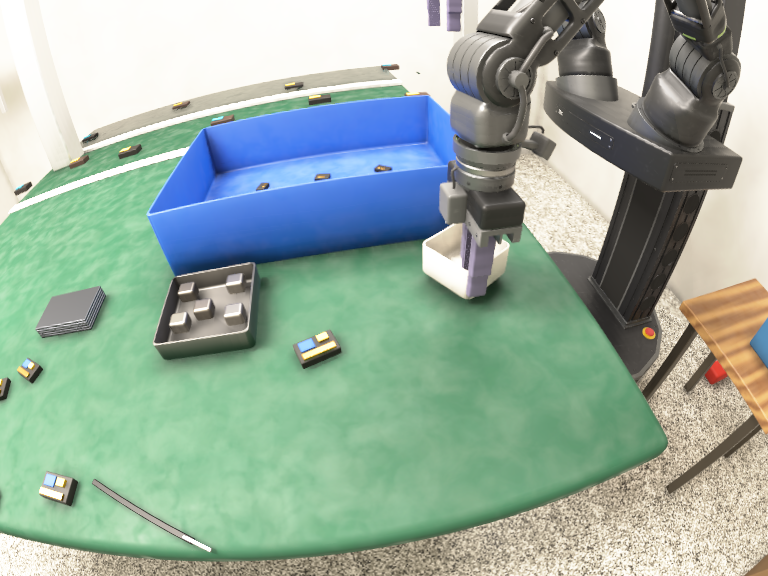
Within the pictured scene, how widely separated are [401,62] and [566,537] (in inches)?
92.34

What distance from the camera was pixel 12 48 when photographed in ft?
2.600

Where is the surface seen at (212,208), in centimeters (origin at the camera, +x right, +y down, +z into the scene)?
(-24.9, -11.5, 52.6)

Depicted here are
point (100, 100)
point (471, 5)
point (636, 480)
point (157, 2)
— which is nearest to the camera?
point (636, 480)

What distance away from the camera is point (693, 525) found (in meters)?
0.768

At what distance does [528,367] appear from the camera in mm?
439

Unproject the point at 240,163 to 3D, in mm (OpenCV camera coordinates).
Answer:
(-347, -301, 876)

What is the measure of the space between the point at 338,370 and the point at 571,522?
0.901m

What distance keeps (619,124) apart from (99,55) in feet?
8.264

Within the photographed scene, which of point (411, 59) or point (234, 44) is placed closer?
point (234, 44)

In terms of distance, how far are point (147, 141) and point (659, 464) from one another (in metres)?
2.090

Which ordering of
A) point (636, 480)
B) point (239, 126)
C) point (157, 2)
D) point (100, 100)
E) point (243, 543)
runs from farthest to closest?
point (100, 100), point (157, 2), point (636, 480), point (239, 126), point (243, 543)

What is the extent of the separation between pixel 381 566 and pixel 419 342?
74.8 cm

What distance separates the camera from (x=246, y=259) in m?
0.597

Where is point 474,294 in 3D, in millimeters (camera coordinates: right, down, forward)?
(113, 8, 482)

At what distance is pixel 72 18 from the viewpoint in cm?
135.4

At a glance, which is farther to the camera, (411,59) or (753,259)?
(411,59)

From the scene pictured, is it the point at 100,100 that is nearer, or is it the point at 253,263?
the point at 253,263

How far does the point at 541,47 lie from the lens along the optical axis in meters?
0.269

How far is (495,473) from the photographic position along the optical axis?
348 mm

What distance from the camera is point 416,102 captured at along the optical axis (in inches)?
33.43

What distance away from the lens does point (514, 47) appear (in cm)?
27.4

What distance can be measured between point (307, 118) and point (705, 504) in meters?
1.594
